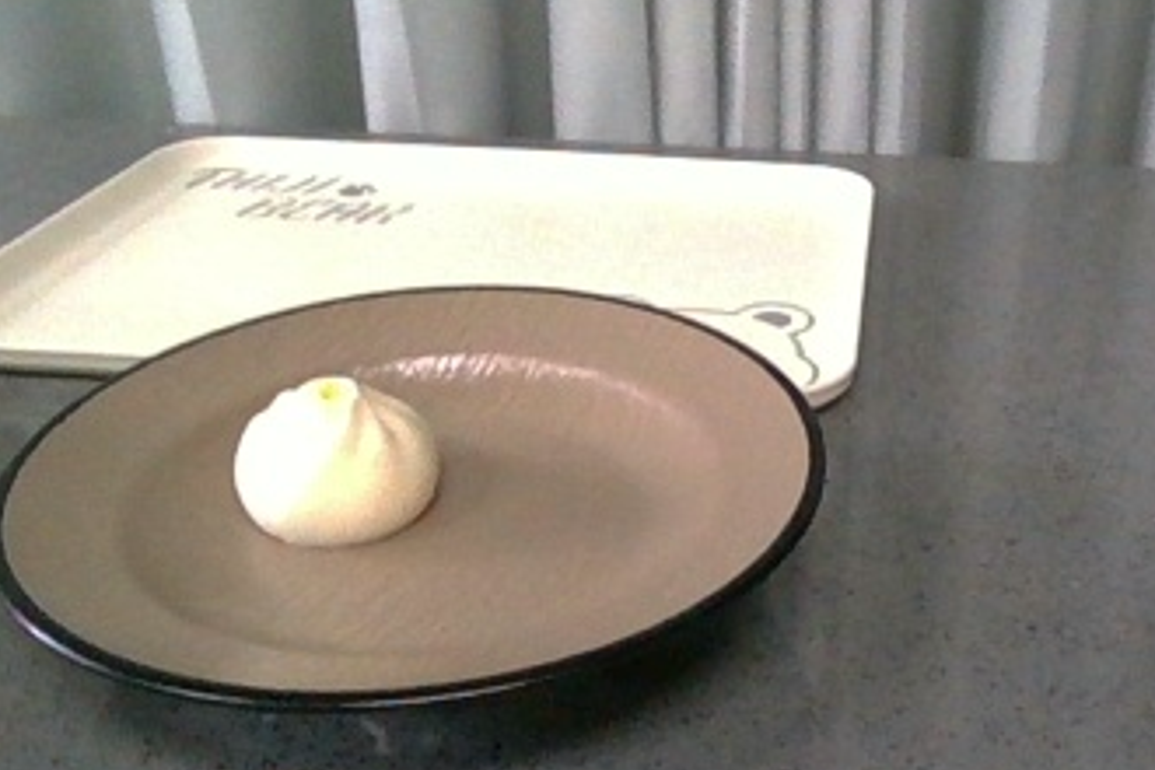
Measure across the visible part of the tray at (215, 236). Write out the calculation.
True span ≈ 37.7 cm
Opposite edges: (1, 248), (861, 284)
Span in the image = √((861 − 1)² + (284 − 248)²) = 861 px
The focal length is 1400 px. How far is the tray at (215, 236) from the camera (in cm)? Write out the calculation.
Distance = focal length × true span ÷ span in the image = 1400 × 37.7 ÷ 861 = 61.3 cm
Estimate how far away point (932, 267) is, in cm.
65.3
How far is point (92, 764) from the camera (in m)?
0.347
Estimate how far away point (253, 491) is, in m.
0.384
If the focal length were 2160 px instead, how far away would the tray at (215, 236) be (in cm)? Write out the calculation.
Distance = focal length × true span ÷ span in the image = 2160 × 37.7 ÷ 861 = 94.6 cm
